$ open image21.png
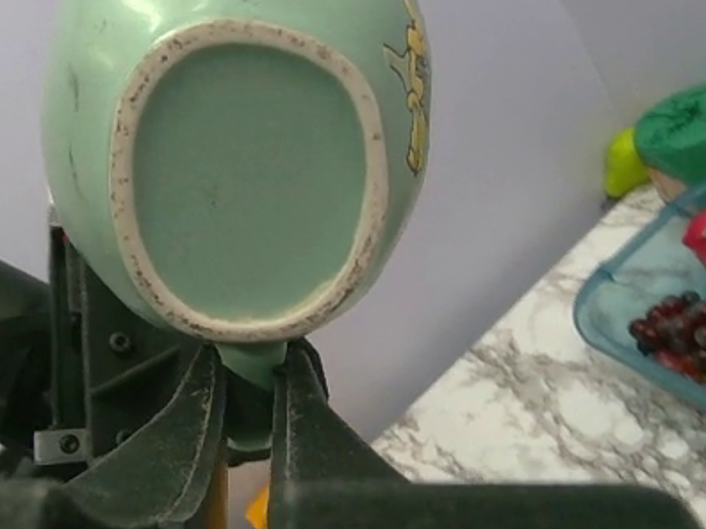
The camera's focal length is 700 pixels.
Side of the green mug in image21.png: left.
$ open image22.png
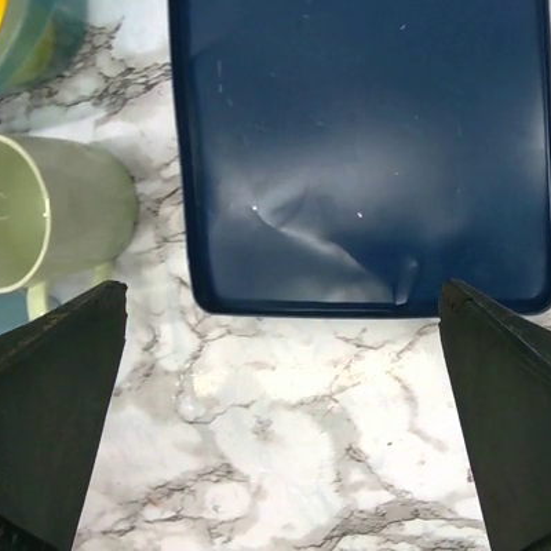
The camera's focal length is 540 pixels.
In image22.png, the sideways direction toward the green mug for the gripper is left.
